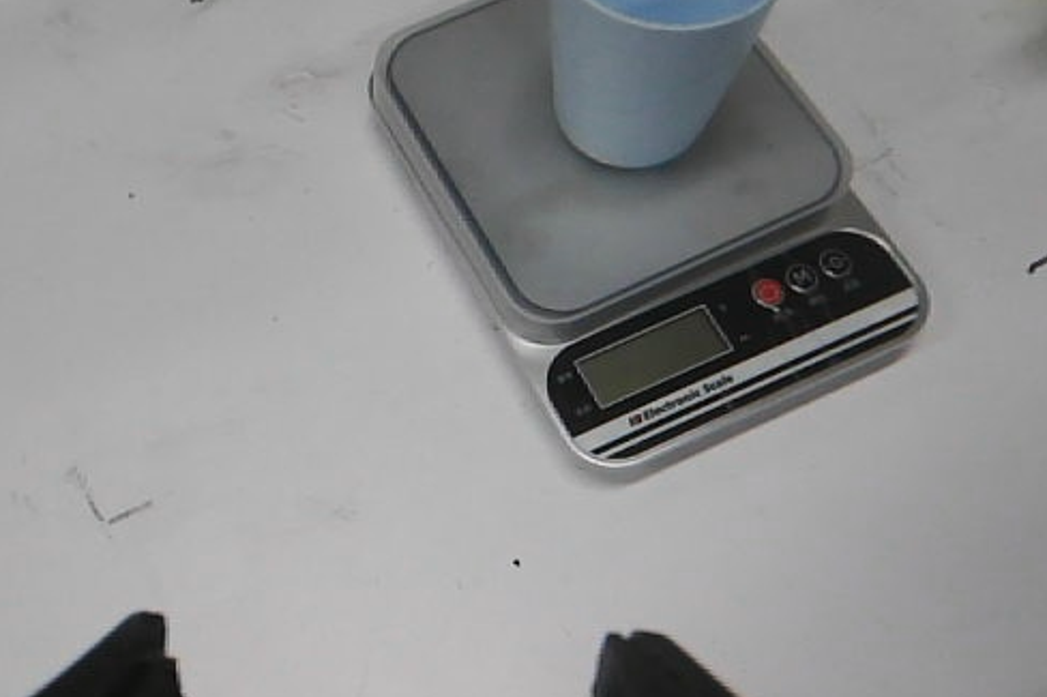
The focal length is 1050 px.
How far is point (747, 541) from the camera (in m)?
0.37
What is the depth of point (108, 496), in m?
0.39
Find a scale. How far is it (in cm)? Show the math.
Pixel: (676, 301)
Edge pixels: (483, 287), (808, 103)
Size in pixels = √((808 - 483)² + (287 - 103)²) = 373 px
True size ≈ 14.5 cm
Depth = focal length × true size / size in pixels = 1050 × 14.5 / 373 = 40.8 cm
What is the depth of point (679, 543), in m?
0.37
